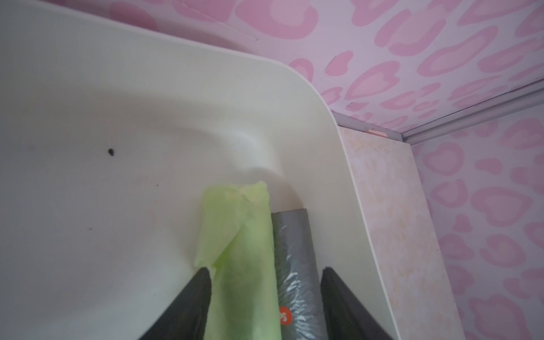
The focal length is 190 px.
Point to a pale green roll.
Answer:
[244, 250]

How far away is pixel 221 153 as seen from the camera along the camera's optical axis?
16.5cm

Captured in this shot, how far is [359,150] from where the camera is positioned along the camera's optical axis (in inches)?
12.02

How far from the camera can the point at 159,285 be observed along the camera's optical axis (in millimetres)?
119

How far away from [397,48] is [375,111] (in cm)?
14.2

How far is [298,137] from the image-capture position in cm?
15.3

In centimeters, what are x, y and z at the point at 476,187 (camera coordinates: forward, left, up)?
(39.6, -44.0, -3.5)

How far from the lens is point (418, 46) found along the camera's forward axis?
212 mm

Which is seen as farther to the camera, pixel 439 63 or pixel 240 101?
pixel 439 63

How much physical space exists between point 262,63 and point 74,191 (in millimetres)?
128

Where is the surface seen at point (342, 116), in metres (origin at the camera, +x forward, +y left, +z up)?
(0.331, -0.133, 0.087)

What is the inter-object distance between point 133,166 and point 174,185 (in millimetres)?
28

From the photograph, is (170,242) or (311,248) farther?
(311,248)

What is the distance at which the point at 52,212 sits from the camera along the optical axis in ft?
0.331

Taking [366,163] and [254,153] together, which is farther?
[366,163]

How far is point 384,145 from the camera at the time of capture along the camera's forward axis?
0.360m

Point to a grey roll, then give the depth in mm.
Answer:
(294, 250), 137 mm

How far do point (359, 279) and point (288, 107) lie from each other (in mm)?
124

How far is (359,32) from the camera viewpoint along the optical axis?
7.26 inches
